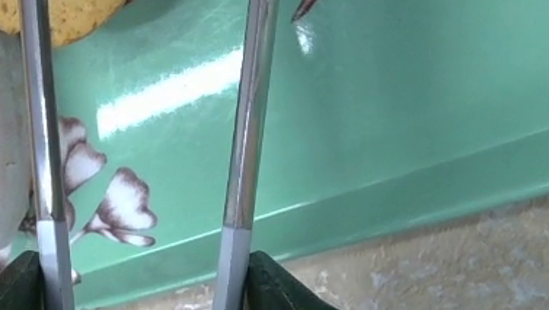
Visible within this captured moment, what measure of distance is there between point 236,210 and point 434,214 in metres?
0.068

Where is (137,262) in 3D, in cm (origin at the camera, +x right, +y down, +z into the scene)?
(-5.0, 3.9, 22.5)

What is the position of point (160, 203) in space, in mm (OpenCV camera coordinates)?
(-40, 17, 217)

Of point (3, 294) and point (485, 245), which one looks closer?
point (3, 294)

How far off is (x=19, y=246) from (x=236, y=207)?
157mm

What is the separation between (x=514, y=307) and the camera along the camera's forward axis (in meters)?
0.187

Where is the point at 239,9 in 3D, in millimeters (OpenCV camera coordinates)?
(-11, -43, 193)

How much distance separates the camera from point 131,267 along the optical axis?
0.736ft

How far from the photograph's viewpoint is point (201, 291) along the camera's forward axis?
0.739 ft

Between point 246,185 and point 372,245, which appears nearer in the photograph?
point 246,185

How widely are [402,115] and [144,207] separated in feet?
0.305

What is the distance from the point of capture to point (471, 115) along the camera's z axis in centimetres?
17.7

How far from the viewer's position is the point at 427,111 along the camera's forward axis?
181 millimetres

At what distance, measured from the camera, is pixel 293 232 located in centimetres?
19.6

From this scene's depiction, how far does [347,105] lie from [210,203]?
0.184 ft

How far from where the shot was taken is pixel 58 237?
12.3cm

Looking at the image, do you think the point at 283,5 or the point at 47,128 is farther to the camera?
the point at 283,5

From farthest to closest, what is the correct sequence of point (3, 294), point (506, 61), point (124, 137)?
point (124, 137), point (506, 61), point (3, 294)

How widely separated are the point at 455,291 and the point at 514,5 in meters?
0.080

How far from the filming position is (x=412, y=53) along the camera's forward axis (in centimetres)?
17.9

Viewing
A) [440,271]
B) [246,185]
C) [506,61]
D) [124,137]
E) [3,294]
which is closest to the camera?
[3,294]

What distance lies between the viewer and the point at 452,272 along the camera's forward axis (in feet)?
0.627

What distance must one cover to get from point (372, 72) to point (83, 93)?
100mm
